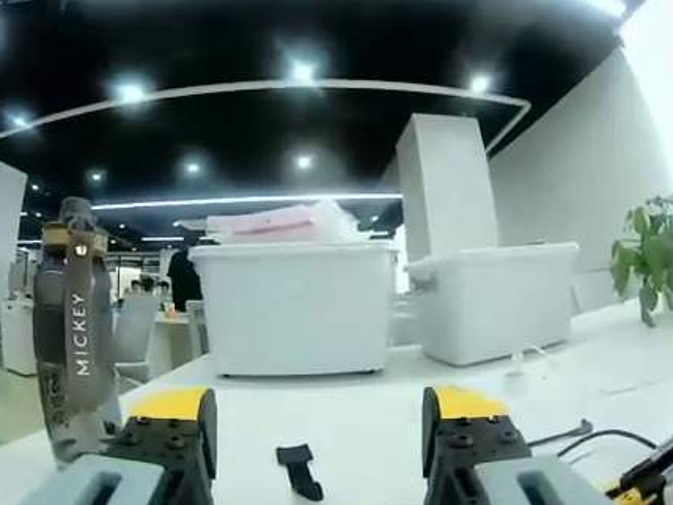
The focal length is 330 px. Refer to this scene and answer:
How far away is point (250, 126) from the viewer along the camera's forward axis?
3.532 m

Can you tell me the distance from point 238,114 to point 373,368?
3.338 m

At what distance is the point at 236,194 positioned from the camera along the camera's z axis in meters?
5.030

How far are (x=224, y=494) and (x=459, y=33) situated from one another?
300.4 cm

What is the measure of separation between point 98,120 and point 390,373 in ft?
13.398

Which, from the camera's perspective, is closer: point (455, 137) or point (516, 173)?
point (455, 137)

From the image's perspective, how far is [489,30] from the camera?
2065 millimetres

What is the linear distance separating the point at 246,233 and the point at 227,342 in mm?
244

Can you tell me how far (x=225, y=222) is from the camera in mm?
750

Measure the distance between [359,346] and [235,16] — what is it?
100.11 inches

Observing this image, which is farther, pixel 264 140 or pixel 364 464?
pixel 264 140

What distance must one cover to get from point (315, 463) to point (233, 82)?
313.1 centimetres

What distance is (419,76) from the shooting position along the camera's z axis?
9.015 ft

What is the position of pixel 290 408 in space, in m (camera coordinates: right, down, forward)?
(-0.068, 0.238, 0.463)

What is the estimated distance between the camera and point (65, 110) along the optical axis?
8.156ft

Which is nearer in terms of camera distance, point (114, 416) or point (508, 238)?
point (114, 416)

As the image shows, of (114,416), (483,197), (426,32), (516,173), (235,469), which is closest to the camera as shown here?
(114,416)

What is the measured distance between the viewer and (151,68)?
93.42 inches

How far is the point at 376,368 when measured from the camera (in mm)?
668

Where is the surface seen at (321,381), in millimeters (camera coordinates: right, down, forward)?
(-28, 257, 626)

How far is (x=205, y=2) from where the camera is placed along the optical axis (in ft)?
5.908

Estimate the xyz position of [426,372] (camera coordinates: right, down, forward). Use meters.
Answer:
(0.189, 0.250, 0.642)

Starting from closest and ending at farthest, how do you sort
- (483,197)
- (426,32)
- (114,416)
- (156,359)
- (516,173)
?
(114,416)
(156,359)
(426,32)
(483,197)
(516,173)
